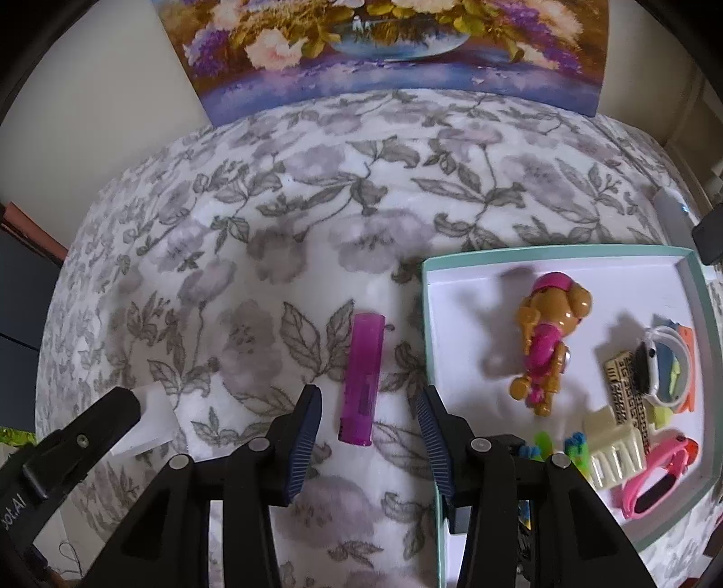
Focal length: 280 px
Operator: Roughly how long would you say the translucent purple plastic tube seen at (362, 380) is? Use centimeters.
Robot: around 8.3 centimeters
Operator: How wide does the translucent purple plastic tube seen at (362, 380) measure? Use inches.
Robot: around 0.8 inches
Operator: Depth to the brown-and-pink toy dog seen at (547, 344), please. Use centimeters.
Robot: around 11.9 centimeters
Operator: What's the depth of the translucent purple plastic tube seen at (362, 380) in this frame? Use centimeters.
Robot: around 16.4 centimeters
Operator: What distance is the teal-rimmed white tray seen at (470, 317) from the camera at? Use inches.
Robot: around 6.6 inches
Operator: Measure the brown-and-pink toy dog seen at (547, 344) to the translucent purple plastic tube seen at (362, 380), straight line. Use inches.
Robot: around 4.2 inches
